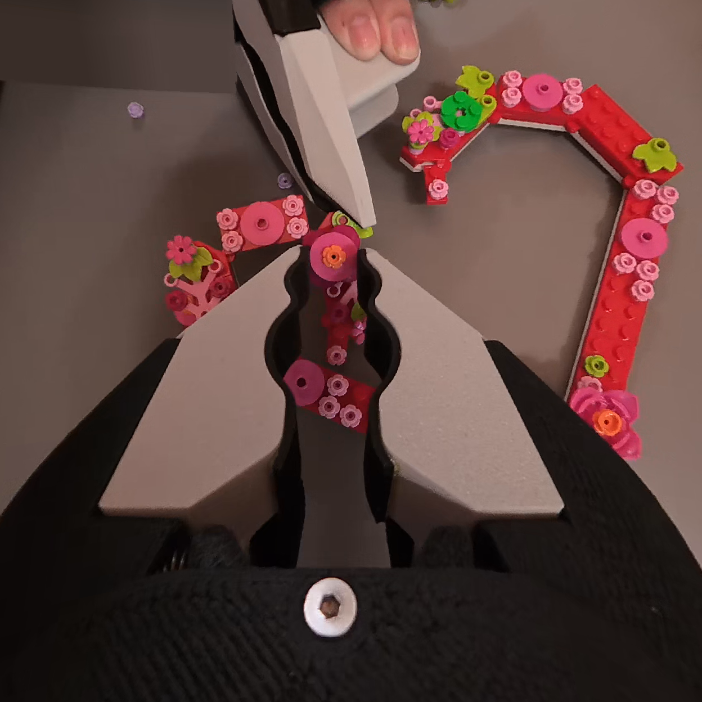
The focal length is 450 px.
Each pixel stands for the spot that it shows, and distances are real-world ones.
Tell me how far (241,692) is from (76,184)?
244 millimetres

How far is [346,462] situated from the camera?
0.18m

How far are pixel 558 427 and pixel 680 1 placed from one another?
23.4 cm

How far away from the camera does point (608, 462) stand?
0.245ft

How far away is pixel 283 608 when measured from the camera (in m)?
0.05

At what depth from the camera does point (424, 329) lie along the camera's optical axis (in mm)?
100

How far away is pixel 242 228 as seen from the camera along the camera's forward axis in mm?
156

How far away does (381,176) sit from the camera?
19.6cm

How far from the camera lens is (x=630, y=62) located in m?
0.19

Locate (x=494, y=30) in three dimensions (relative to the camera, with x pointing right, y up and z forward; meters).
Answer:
(0.069, 0.156, 0.201)

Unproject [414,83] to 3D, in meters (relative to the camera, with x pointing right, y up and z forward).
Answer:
(0.030, 0.129, 0.202)

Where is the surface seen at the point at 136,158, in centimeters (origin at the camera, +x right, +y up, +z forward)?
(-10.9, 9.9, 21.5)

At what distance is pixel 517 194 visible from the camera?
0.611ft

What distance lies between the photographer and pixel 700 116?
0.594ft

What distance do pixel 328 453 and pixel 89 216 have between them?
0.16 m

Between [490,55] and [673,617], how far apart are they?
223mm

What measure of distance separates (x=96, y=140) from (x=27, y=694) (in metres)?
0.25
